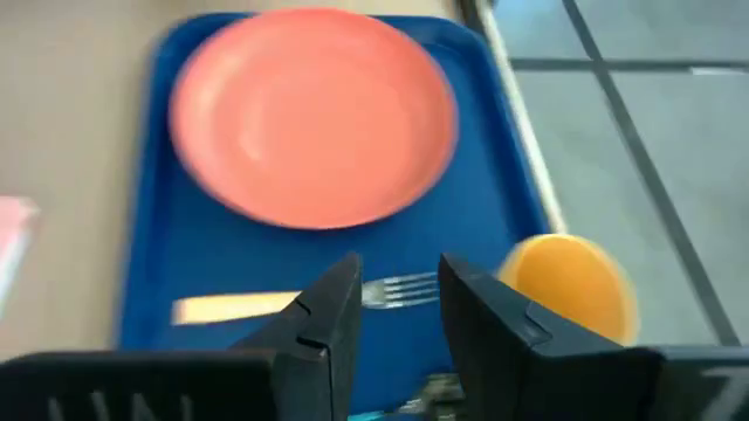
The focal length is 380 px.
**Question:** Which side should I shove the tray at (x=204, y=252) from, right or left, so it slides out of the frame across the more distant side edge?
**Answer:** left

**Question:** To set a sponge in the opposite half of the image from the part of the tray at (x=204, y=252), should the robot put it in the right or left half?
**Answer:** right

